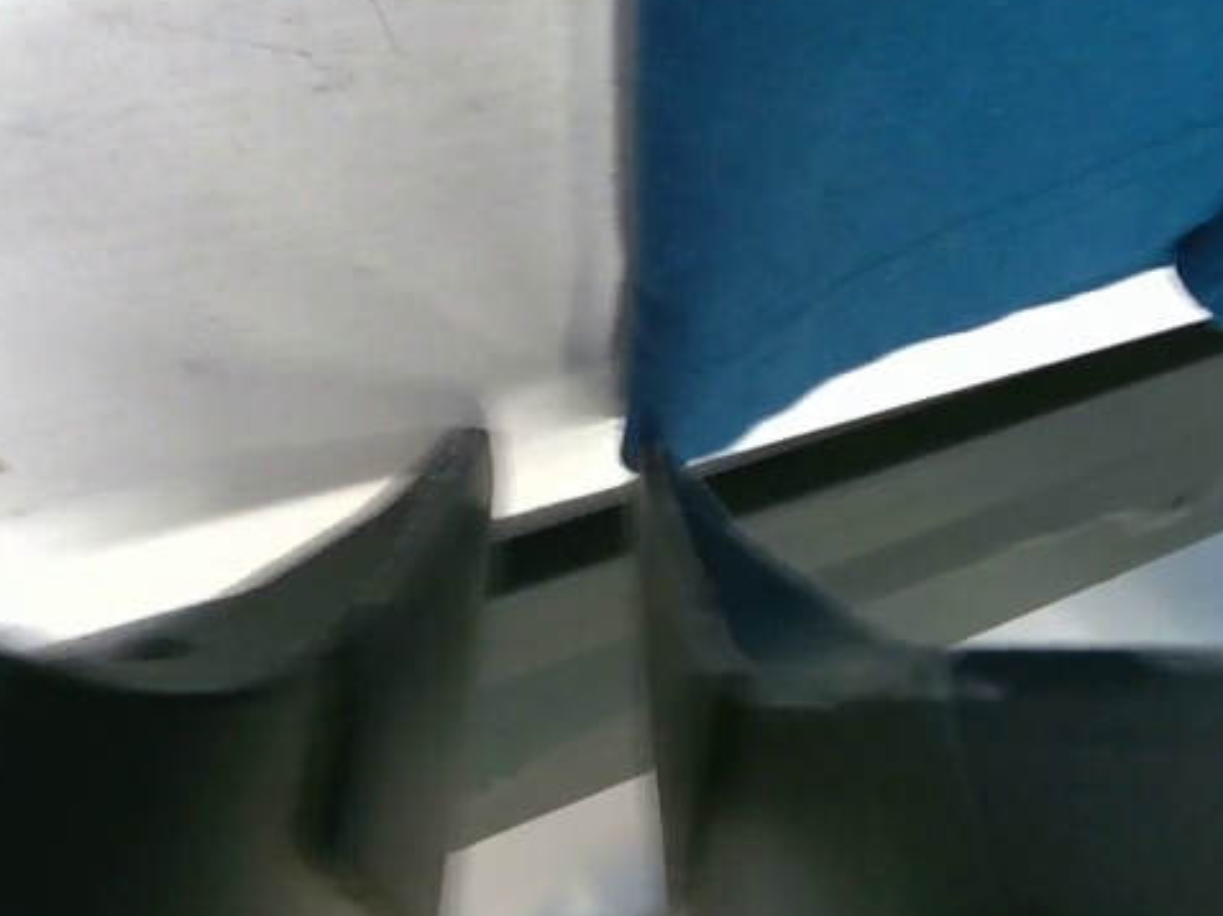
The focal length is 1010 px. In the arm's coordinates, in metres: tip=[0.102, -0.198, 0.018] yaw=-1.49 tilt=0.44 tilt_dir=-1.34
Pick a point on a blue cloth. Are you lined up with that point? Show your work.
Blue cloth: pixel (1027, 11)
Spot straight below the gripper: (544, 430)
Error right in the picture ~ 0.068 m
Error up in the picture ~ 0.056 m
Picture right, in the arm's axes = (cos(yaw), sin(yaw)) = (cos(-1.49), sin(-1.49)) = (0.081, -0.997)
Picture up, in the arm's axes = (-sin(yaw), cos(yaw)) = (0.997, 0.081)
Move = error right * picture right + error up * picture up = 0.068 * (0.081, -0.997) + 0.056 * (0.997, 0.081) = (0.061, -0.063) m
Target = tip + move = (0.102, -0.198) + (0.061, -0.063) = (0.163, -0.261) m
Length of the move = sqrt(0.061**2 + (-0.063)**2) = 0.088 m
Lined up (within 0.02 m)? 0.088 >= 0.02, so no
